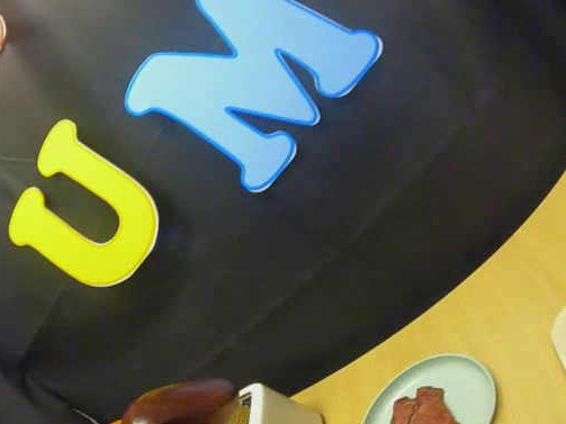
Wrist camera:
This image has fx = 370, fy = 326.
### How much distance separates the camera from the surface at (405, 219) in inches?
21.6 inches

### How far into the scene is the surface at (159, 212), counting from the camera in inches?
23.1 inches

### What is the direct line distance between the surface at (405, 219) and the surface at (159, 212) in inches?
16.0 inches

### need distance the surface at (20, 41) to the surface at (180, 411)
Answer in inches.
30.7 inches

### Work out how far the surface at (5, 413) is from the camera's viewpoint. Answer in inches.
27.0 inches

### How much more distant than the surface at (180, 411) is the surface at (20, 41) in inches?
17.4 inches

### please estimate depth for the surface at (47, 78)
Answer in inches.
20.9 inches

